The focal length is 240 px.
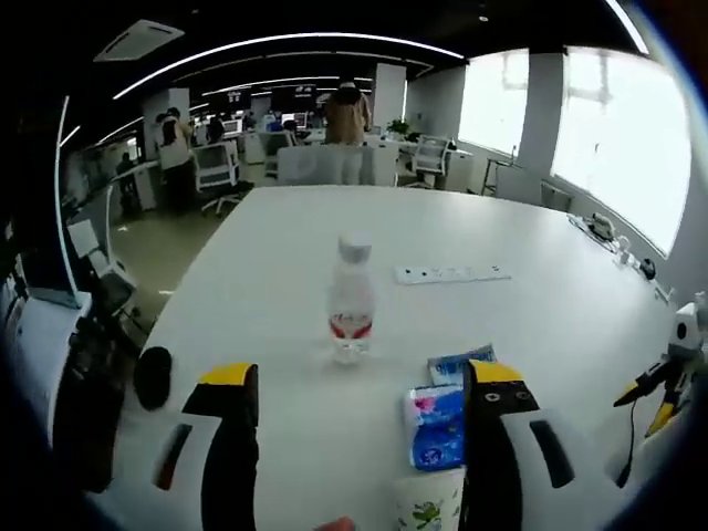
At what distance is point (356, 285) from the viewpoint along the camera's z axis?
21.6 centimetres

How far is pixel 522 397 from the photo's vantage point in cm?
6.2

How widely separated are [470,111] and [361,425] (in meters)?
4.667

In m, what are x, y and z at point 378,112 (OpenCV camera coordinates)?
(0.426, -3.566, 4.713)

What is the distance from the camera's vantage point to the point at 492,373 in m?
0.083

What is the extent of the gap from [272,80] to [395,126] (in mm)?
3497

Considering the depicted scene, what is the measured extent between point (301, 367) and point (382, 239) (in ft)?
1.208

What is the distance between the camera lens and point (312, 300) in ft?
1.249

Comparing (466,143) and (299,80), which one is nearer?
(466,143)

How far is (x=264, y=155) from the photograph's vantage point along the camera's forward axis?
2.532m

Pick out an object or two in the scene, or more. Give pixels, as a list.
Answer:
- water bottle (351, 301)

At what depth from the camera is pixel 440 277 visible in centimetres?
45.4

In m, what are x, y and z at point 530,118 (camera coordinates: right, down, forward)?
(2.201, -1.868, 1.992)

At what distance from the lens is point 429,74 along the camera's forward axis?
164.37 inches

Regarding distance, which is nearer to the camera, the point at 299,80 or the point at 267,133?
the point at 267,133

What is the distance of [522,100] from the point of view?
2.053 m

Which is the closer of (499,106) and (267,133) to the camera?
(267,133)

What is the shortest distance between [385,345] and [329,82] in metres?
6.002
